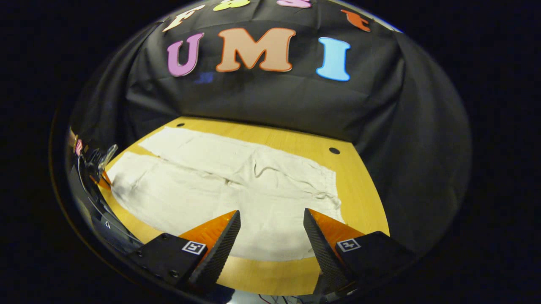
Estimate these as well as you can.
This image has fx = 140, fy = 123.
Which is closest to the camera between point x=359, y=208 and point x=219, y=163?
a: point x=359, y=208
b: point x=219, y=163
a
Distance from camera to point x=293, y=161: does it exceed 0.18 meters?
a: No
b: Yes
b
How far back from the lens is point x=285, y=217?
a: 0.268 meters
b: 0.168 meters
a
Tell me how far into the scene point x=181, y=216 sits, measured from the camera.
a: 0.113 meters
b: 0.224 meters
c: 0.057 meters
b
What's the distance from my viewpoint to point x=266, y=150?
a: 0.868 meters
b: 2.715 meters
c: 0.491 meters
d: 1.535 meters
c
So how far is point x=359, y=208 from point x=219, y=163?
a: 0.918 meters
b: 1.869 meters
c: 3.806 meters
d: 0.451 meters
d
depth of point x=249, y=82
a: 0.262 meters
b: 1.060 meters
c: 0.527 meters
c
